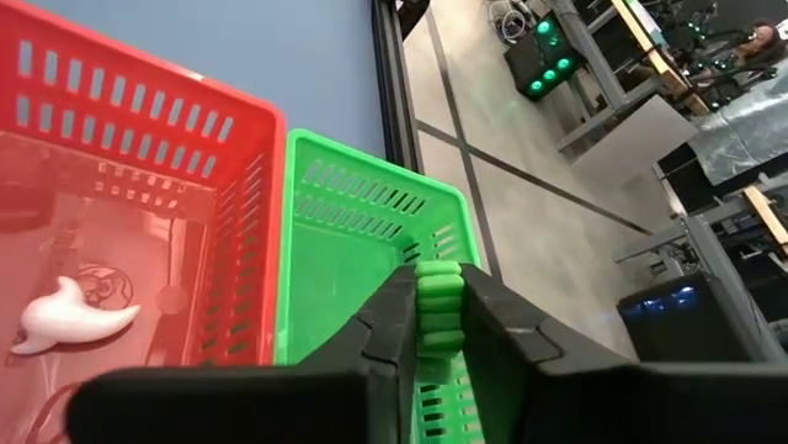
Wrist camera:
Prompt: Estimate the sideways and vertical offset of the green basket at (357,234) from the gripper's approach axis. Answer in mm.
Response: 32 mm to the left and 38 mm down

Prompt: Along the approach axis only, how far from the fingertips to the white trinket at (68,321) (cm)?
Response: 2.0 cm

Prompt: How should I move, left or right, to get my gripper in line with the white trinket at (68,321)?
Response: left

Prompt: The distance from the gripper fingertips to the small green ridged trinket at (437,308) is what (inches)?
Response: 0.5 in

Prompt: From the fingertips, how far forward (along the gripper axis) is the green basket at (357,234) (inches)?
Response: 5.2 in

